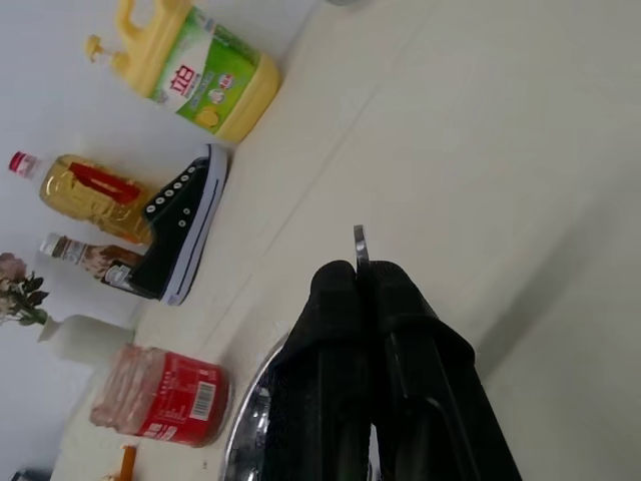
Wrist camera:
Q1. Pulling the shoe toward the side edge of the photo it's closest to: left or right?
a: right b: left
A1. b

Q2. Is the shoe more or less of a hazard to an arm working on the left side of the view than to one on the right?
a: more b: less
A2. a

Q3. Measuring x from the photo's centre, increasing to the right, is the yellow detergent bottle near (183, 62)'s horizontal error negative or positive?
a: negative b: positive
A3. a

